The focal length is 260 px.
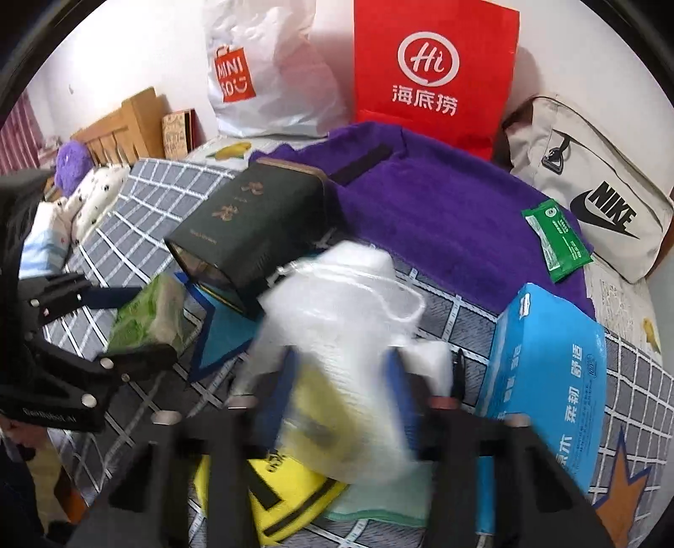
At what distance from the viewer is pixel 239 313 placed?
0.19 meters

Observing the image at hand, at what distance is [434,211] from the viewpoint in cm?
25.7

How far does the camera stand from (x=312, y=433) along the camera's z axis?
0.10m

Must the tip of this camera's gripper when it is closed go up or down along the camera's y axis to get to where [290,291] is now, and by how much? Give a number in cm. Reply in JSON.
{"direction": "up", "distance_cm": 3.4}

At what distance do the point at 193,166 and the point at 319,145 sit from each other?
18.3 cm

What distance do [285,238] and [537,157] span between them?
1.144ft

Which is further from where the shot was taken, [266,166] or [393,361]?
[266,166]

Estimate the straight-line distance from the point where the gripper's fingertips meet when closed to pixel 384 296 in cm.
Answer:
3.9

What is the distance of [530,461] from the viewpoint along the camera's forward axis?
45mm

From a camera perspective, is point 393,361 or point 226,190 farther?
point 226,190

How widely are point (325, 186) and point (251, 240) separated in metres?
0.08

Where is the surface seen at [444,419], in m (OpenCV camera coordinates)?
(0.031, 0.041, 0.068)

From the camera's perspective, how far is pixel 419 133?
0.33 meters

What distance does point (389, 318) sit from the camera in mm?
126

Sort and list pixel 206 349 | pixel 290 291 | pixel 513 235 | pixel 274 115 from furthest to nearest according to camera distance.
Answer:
pixel 274 115
pixel 513 235
pixel 206 349
pixel 290 291

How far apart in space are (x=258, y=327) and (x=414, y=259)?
0.14 metres

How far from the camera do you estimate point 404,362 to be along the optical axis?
102 mm

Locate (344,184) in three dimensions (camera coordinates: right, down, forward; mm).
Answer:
(3, -117, 280)

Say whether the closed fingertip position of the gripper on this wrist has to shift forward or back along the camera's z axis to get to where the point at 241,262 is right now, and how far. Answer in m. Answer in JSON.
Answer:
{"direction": "forward", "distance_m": 0.021}

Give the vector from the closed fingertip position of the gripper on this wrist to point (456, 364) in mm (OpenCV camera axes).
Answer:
(81, 20, 39)

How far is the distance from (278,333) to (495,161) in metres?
0.43

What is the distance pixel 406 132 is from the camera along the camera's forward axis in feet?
1.07

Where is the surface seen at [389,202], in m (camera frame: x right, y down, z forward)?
(0.050, -0.089, 0.262)

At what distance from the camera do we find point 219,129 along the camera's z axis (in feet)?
1.32

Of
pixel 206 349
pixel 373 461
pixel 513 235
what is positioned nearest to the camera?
pixel 373 461

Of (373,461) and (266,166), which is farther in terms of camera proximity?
(266,166)

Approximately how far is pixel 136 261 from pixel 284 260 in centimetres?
18.6
